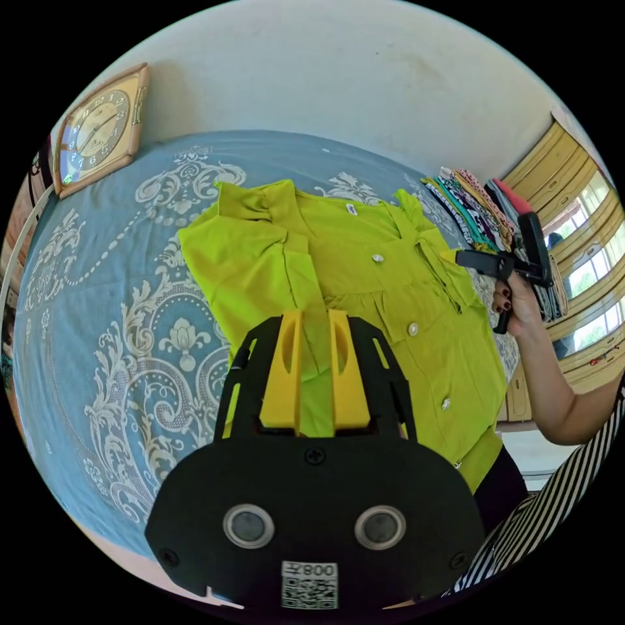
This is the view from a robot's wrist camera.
d_depth(the spot at (471, 307), the spot at (430, 398)) (inches): 4.6
farther from lens, the spot at (425, 196) or the spot at (212, 190): spot at (425, 196)
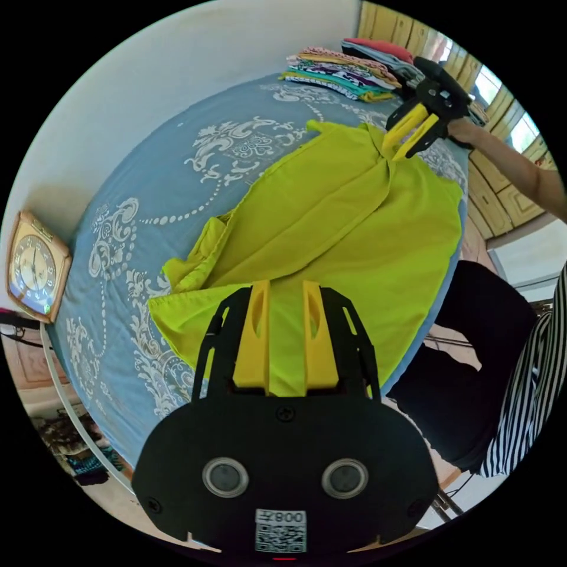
farther from lens, the spot at (159, 260) or the spot at (351, 293): spot at (159, 260)
